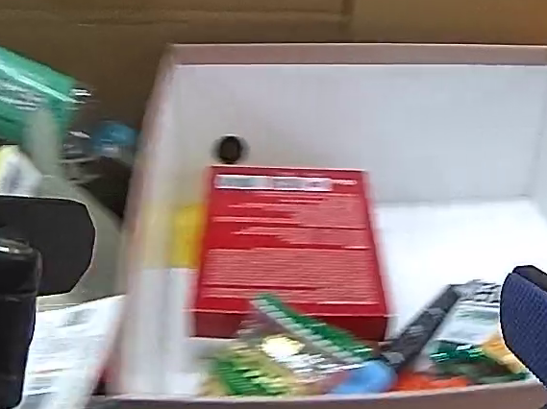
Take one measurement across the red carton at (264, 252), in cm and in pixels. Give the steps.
Real size ≈ 9.5 cm
Edge pixels: (200, 251), (377, 255)
Size in the image = √((377 - 200)² + (255 - 251)²) = 177 px
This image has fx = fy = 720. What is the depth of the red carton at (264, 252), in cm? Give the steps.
Depth = focal length · real size / size in the image = 720 · 9.5 / 177 = 38.6 cm
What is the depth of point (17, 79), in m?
0.391
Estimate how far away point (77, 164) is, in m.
0.402
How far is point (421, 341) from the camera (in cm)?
34.4
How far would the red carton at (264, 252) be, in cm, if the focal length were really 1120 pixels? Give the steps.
Depth = focal length · real size / size in the image = 1120 · 9.5 / 177 = 60.1 cm
